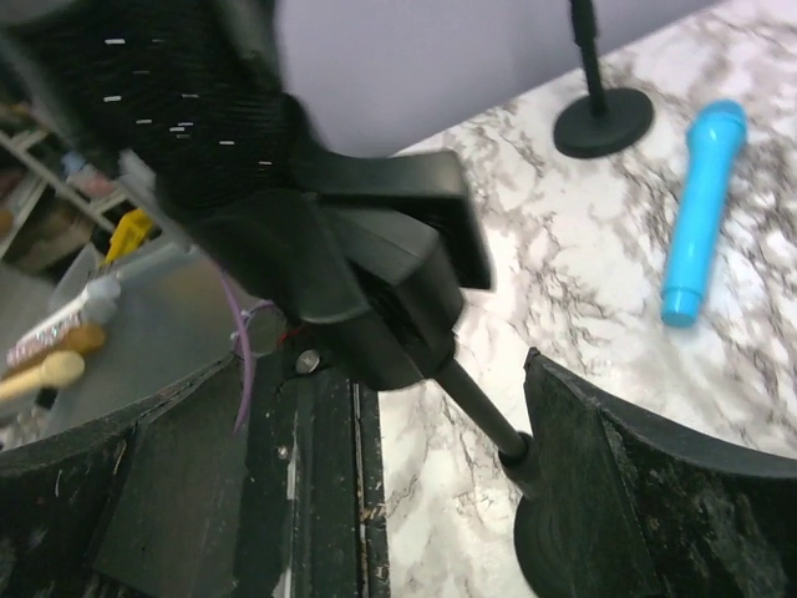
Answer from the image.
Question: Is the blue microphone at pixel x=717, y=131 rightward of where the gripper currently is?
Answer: yep

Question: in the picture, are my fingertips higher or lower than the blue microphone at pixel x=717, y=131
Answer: lower

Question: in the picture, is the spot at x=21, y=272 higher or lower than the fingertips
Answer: higher

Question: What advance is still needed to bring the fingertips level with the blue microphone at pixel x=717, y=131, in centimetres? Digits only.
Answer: 31.2

